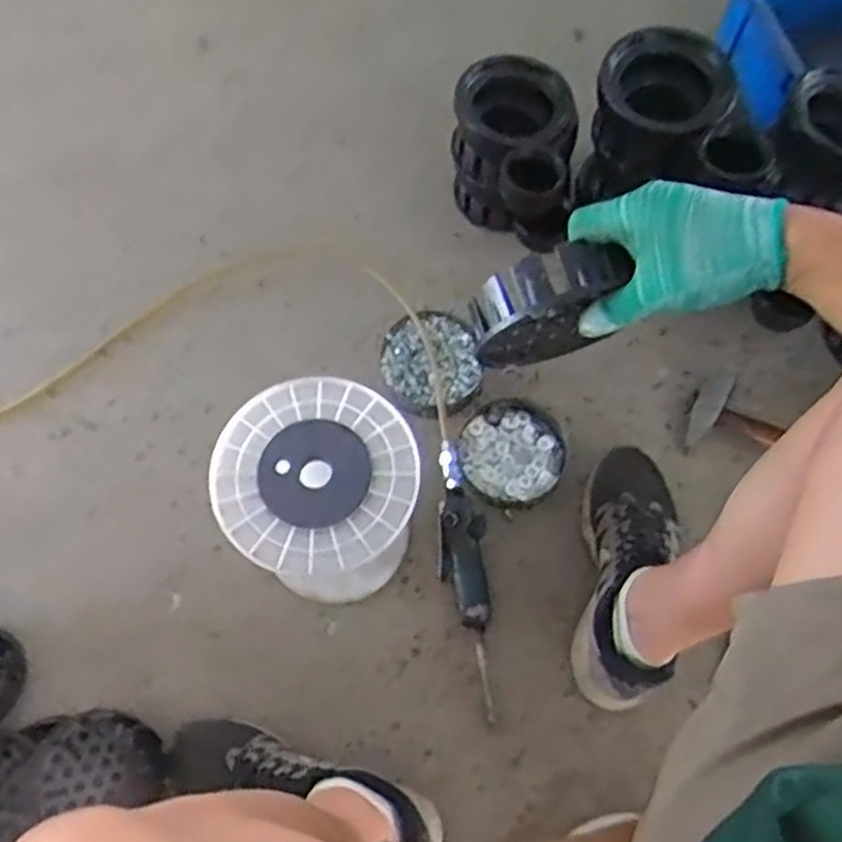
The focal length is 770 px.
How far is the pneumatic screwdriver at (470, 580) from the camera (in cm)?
90.5
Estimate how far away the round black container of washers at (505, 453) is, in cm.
97.4
